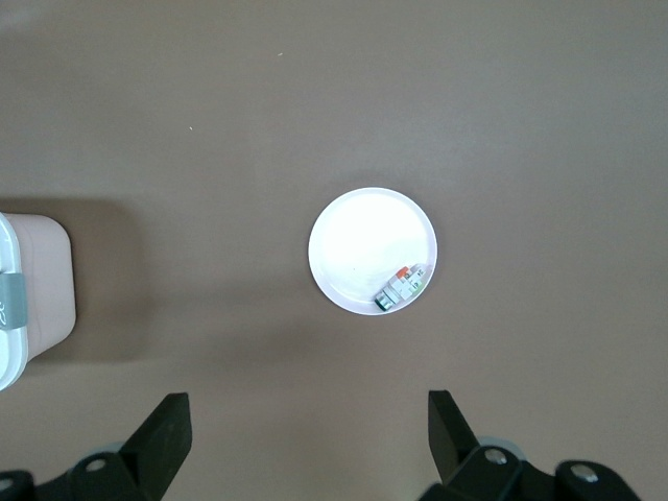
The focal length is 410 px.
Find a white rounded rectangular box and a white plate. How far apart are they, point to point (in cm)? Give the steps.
White rounded rectangular box: pixel (38, 313), depth: about 51.4 cm
White plate: pixel (372, 232), depth: about 59.0 cm
Offset across the image: about 44.8 cm
Depth offset = 59.0 - 51.4 = 7.6 cm
Straight-line distance = sqrt(offset across the image^2 + depth offset^2) = sqrt(44.8^2 + 7.6^2) = 45.4 cm
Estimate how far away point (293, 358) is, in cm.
61.9
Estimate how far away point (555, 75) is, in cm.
56.1
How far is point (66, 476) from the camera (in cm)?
10.1
